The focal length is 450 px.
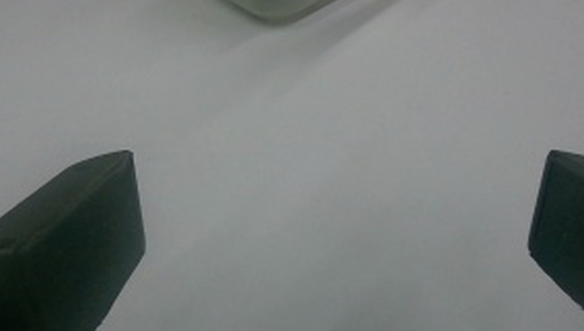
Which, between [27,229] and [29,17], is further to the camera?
[29,17]

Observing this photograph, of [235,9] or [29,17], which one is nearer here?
[235,9]

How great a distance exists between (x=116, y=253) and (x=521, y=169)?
0.148 m

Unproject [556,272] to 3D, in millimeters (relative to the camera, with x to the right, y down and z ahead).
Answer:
(55, 22, 89)

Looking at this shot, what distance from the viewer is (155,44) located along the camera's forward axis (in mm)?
269

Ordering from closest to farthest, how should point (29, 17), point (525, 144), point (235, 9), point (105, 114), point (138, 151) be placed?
1. point (525, 144)
2. point (138, 151)
3. point (105, 114)
4. point (235, 9)
5. point (29, 17)

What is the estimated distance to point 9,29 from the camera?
1.015ft

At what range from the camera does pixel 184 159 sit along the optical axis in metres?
0.198

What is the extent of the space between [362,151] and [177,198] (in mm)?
79

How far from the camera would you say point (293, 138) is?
0.197 metres

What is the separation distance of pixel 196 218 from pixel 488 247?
10.7 cm

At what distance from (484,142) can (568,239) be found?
100mm

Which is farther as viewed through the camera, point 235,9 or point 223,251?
point 235,9

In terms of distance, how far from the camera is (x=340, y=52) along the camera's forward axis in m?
0.237

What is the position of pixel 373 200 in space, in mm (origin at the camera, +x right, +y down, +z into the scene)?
(31, 13, 168)

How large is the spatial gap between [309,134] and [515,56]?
0.357 ft

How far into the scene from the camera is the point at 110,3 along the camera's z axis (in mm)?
316

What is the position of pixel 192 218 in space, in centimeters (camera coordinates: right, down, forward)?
(-3.9, 2.1, 17.5)

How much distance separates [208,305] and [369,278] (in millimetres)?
54

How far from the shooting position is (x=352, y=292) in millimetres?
143

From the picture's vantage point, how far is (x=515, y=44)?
22.1cm

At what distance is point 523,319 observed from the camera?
0.129 meters

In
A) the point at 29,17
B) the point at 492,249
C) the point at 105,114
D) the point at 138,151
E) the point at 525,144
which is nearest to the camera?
the point at 492,249
